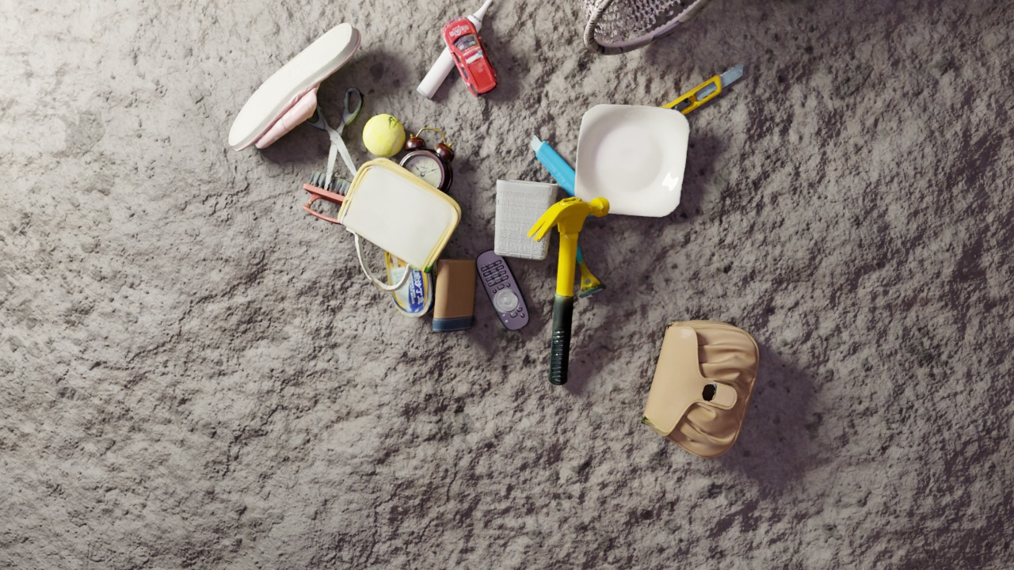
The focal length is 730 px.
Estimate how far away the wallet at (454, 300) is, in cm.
113.7
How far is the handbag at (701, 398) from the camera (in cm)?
110.2
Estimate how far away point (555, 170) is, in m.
1.12
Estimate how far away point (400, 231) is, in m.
1.07
